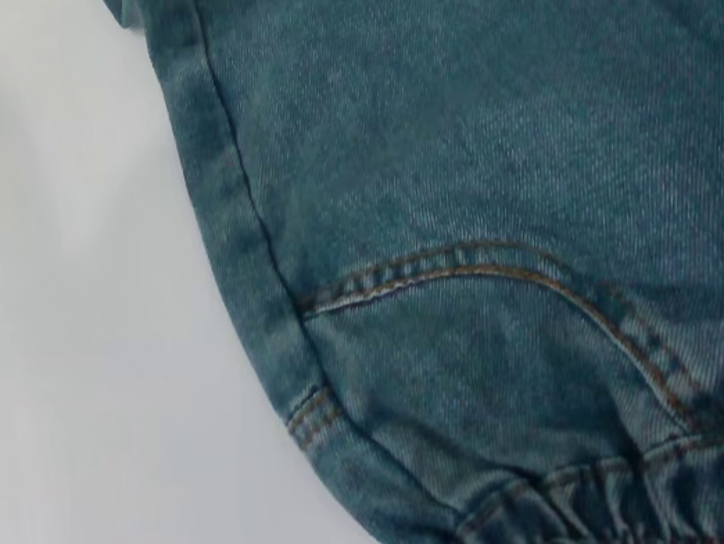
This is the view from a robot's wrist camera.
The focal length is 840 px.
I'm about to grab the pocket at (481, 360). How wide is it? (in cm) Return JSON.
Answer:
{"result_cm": 8.0}
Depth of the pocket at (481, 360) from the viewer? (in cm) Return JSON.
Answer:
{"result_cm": 23.4}
